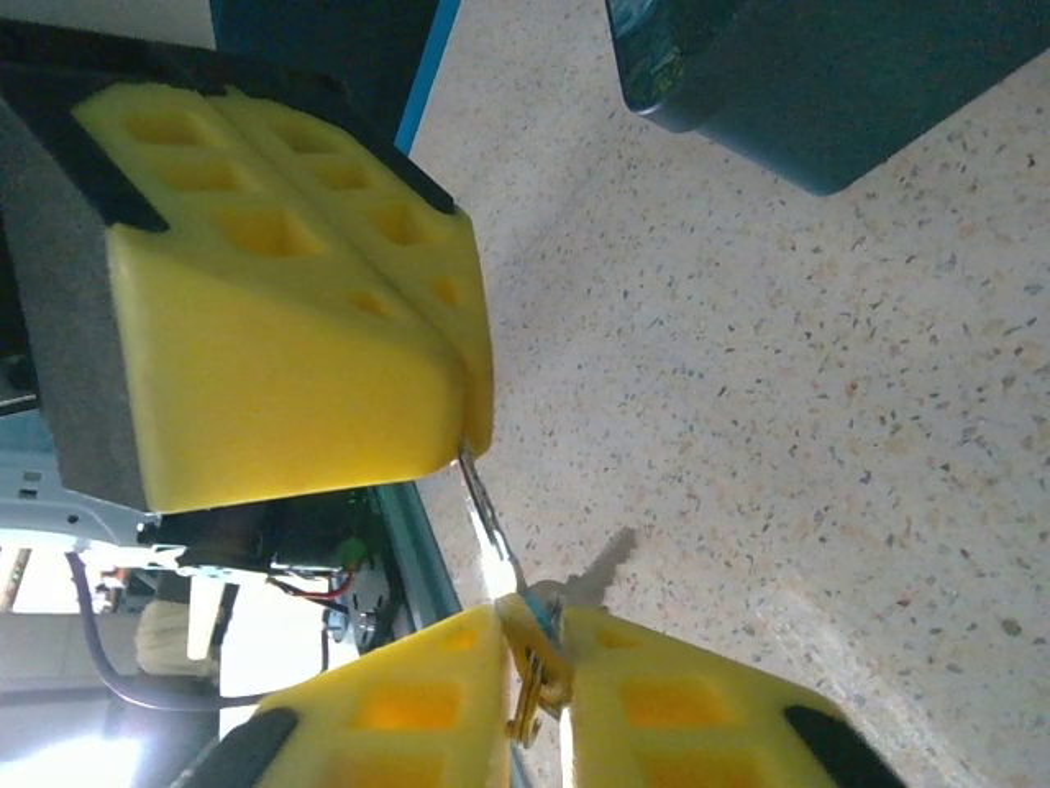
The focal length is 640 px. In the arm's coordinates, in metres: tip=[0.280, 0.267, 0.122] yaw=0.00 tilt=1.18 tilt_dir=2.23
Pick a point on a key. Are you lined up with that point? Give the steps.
Key: at (525, 706)
Going straight down, the gripper lands at: (932, 637)
Gap right in the picture ≈ 0.015 m (measured in the arm's xy plane; from this camera angle, the point appears left of the landing spot)
Gap up in the picture ≈ -0.007 m
Picture right, in the arm's axes = (cos(yaw), sin(yaw)) = (cos(0.00), sin(0.00)) = (1.000, 0.000)
Picture up, in the arm's axes = (-sin(yaw), cos(yaw)) = (0.000, 1.000)
Move = gap right · picture right + gap up · picture up = 0.015 · (1.000, 0.000) + (-0.007) · (0.000, 1.000) = (0.015, -0.007) m
Target = tip + move = (0.280, 0.267) + (0.015, -0.007) = (0.295, 0.260) m
Distance to move = √(0.015² + (-0.007)²) = 0.017 m
Lined up (within 0.02 m)? 0.017 < 0.02, so yes
